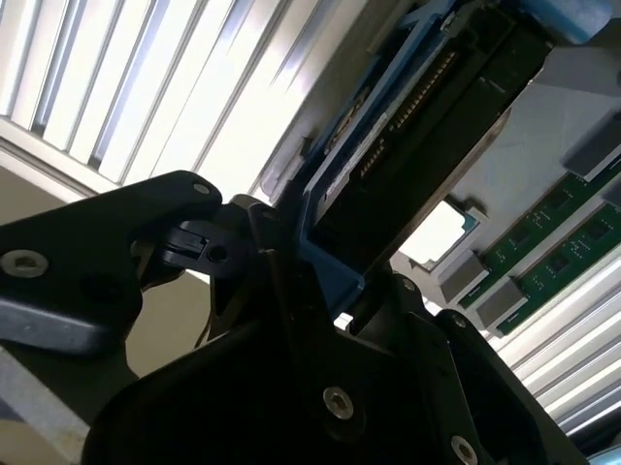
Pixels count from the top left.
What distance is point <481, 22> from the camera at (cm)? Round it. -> 10
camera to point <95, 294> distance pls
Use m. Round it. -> 0.07
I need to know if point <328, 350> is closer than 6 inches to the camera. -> Yes.
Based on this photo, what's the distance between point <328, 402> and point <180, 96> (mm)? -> 225
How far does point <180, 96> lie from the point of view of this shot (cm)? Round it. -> 24
